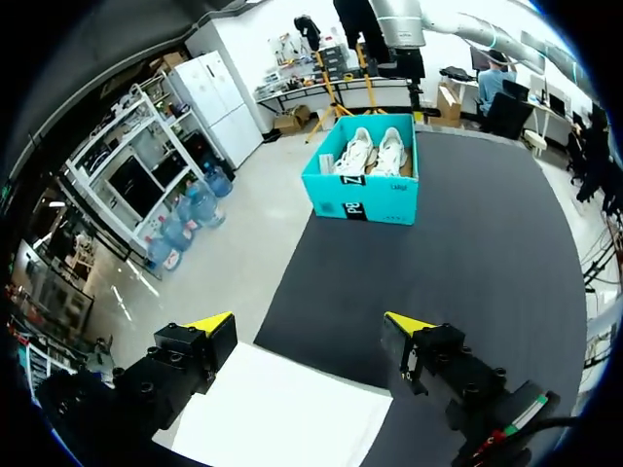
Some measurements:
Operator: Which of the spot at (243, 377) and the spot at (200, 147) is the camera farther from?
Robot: I think the spot at (200, 147).
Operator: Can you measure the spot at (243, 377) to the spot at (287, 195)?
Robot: It comes to 191 centimeters.
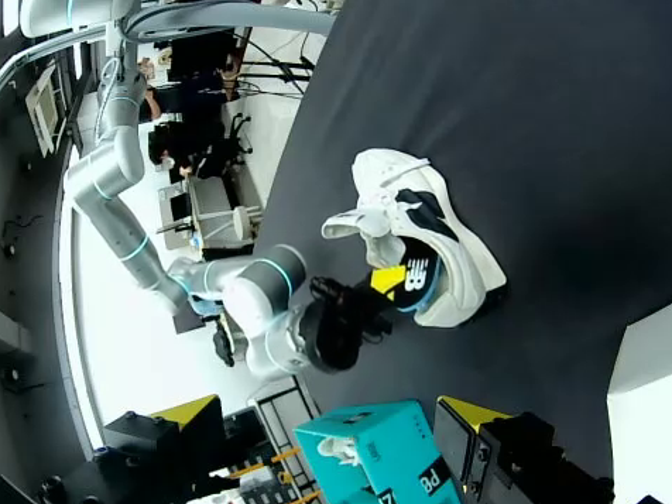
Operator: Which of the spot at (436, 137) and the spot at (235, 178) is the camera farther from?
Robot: I think the spot at (235, 178).
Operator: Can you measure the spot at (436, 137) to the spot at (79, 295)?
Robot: It comes to 392 centimeters.
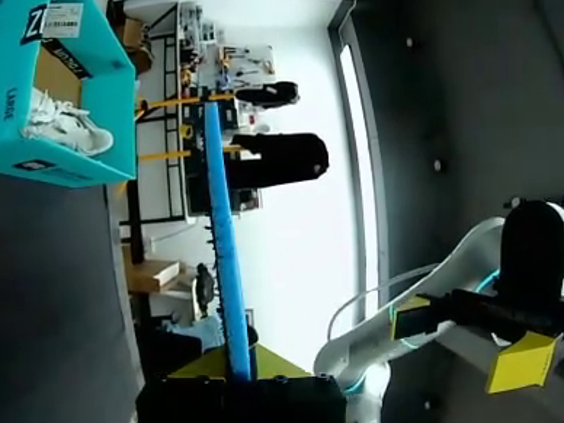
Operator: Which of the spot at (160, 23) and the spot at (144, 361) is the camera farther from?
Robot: I think the spot at (160, 23).
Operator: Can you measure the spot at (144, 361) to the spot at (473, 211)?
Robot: It comes to 303 centimeters.
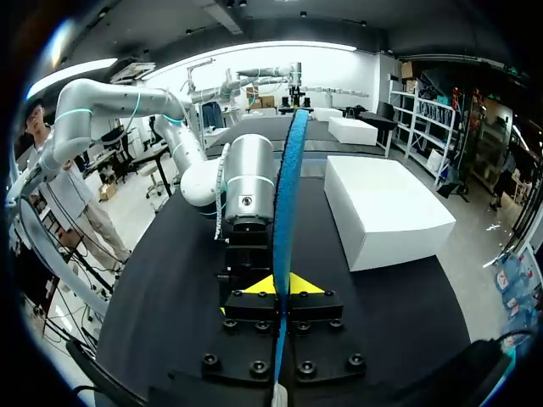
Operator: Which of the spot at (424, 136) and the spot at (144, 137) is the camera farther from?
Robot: I think the spot at (144, 137).
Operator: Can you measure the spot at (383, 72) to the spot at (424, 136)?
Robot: It comes to 215 centimeters.
